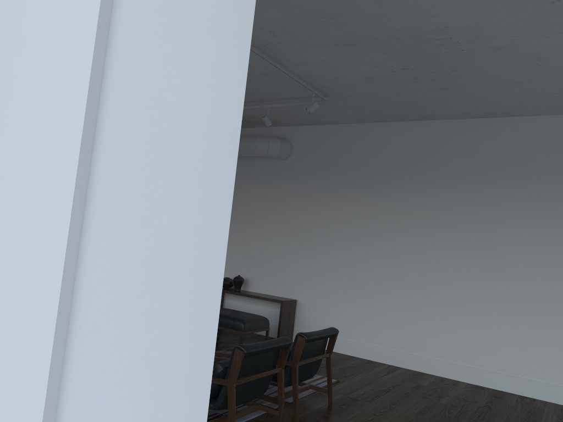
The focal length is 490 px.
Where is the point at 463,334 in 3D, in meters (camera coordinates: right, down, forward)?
(2.20, 1.49, 5.89)

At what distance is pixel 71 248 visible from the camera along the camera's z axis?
0.70 m

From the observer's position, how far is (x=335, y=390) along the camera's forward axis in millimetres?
4893

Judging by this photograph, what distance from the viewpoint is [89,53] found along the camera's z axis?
1321 millimetres

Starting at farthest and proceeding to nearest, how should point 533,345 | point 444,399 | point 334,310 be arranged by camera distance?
point 334,310, point 533,345, point 444,399

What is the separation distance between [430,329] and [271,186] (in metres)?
3.13

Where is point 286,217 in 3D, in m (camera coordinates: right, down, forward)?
(0.08, 0.10, 7.40)

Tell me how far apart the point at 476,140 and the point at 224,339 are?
166 inches

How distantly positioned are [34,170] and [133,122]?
77cm

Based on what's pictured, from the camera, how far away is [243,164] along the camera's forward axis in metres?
7.95

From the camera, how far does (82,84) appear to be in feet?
4.34

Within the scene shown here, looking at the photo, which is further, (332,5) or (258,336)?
(258,336)

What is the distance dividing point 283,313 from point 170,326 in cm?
606

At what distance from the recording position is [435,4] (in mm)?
3498

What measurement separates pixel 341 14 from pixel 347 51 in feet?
2.31

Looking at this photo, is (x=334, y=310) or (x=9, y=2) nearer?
(x=9, y=2)

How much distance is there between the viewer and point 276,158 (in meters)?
7.62

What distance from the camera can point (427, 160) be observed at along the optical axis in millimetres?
6364

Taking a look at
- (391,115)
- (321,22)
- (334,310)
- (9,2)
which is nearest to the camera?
(9,2)

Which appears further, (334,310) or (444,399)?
(334,310)

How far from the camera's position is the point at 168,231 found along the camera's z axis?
2.81 feet

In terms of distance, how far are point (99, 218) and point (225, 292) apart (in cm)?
672

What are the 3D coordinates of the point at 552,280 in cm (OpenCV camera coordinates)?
(304, 78, 547)
